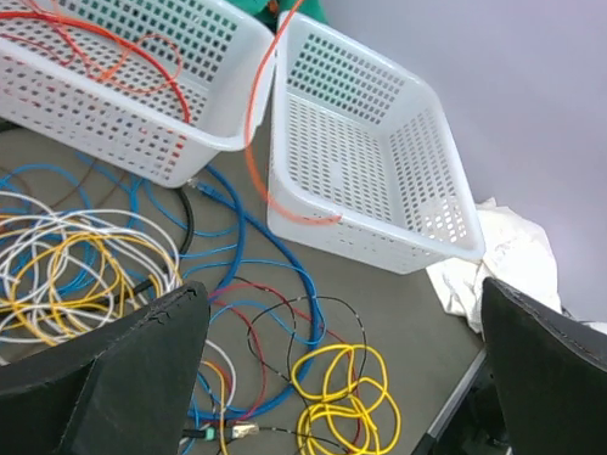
Query: How far is the surface at (85, 449) located from the surface at (556, 29)? In inches, please. Answer in a sentence.
Result: I get 28.3 inches.
Query: Is the surface at (389, 172) at a shallower depth than the surface at (392, 450)? Yes or no?
Result: No.
Query: Is the surface at (556, 29) located more distant from the camera compared to the surface at (287, 287)? Yes or no?
Result: Yes.
Query: Say the depth of the surface at (290, 250). In inches, please. Answer in a sentence.
Result: Its depth is about 20.7 inches.
Query: Distance of the surface at (45, 78) from the lens? In inches, please. Answer in a sentence.
Result: The camera is 14.7 inches from the surface at (45, 78).
Query: Depth estimate for the surface at (85, 449), please. In inches, please. Tell me briefly.
Result: About 3.3 inches.
Query: How far off is the surface at (45, 78) from the surface at (290, 250)? In inches, please. Tell me briefly.
Result: ~10.8 inches
